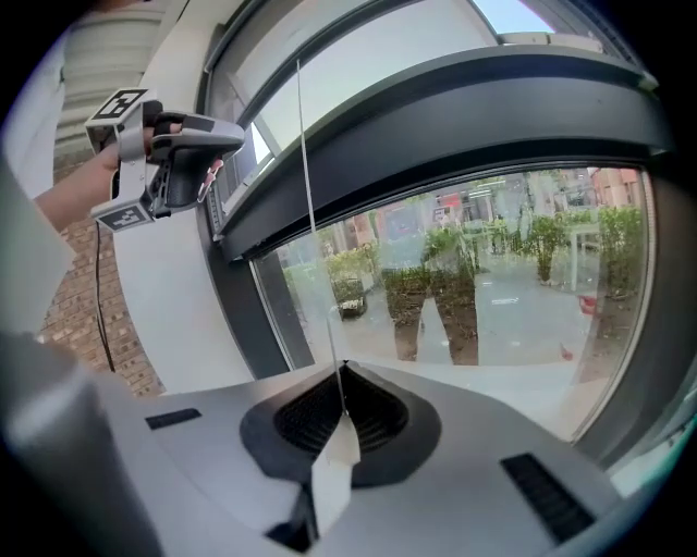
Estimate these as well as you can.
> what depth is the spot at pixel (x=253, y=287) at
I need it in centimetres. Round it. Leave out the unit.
47
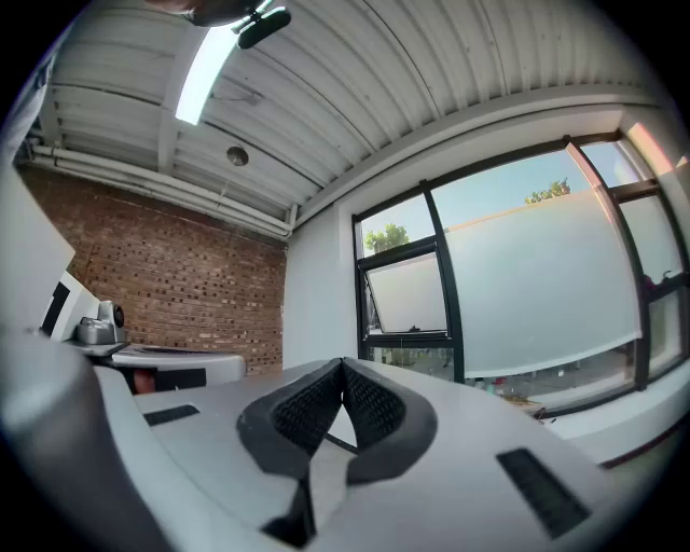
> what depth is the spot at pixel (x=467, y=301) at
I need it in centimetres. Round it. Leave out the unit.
108
